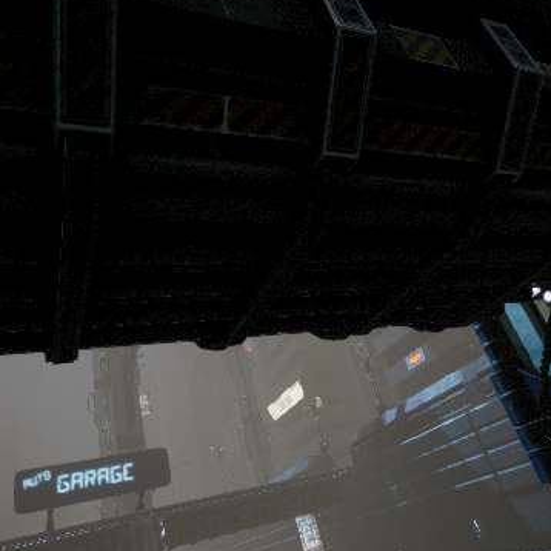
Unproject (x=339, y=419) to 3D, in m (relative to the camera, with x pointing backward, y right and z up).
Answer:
(-59.38, 7.47, -17.17)

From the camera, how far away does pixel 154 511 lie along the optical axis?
28.6 m

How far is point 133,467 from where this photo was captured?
87.5 ft

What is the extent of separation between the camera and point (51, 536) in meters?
26.8

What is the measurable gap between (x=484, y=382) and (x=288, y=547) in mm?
25285

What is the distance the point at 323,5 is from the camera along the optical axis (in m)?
2.63

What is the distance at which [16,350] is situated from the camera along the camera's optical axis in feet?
11.5

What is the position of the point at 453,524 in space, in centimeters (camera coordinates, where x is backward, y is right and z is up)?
(-2498, 878, -1237)

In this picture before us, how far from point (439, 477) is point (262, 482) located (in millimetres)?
30715

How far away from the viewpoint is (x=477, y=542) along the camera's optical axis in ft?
77.6

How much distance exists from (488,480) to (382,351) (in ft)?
71.1

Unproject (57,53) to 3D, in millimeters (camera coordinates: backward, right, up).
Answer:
(-1996, -905, 921)

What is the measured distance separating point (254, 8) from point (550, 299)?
6.34 metres

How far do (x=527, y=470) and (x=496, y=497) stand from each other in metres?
2.57

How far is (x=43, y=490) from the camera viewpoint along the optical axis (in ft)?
80.3

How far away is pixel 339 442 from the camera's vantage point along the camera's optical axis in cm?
5719

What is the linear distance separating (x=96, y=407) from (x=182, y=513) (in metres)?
25.3

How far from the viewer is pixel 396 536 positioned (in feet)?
94.4
